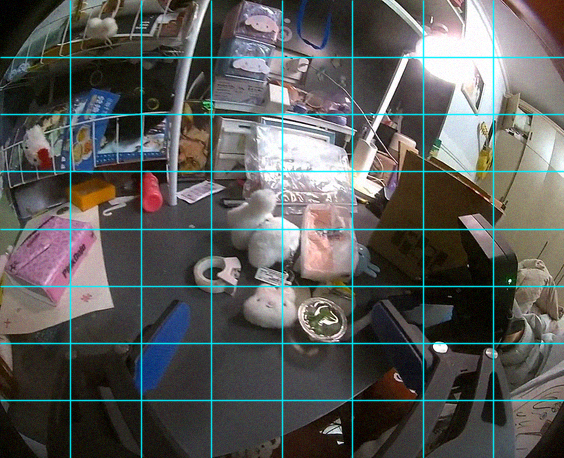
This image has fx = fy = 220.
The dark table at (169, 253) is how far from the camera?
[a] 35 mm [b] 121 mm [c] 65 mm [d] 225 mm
d
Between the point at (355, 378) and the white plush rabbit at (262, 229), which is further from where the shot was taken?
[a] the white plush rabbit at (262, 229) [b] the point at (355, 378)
a
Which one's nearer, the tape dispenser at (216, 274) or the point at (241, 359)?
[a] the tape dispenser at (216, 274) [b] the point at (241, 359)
b
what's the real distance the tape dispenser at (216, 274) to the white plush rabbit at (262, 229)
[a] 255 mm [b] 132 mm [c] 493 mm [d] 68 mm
d
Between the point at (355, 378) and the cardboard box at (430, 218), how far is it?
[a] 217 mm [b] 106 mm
a
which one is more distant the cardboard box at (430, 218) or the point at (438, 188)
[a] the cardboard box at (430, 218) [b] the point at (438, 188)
a
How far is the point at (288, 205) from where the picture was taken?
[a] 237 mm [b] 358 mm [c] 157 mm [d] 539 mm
b
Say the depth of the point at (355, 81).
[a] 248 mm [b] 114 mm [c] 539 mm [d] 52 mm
c
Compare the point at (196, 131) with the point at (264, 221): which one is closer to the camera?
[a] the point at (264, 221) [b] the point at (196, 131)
a
